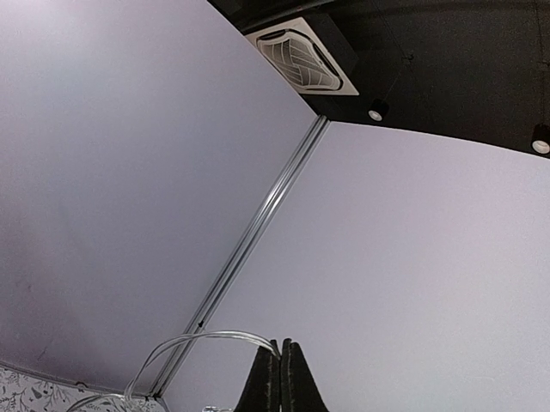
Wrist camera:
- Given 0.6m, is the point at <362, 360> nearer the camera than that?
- yes
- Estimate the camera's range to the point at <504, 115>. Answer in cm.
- 231.5cm
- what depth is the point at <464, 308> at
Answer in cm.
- 37.5cm
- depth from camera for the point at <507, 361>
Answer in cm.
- 29.1cm
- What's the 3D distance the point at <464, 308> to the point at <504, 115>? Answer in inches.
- 119.9in
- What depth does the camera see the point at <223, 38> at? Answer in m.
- 0.582m
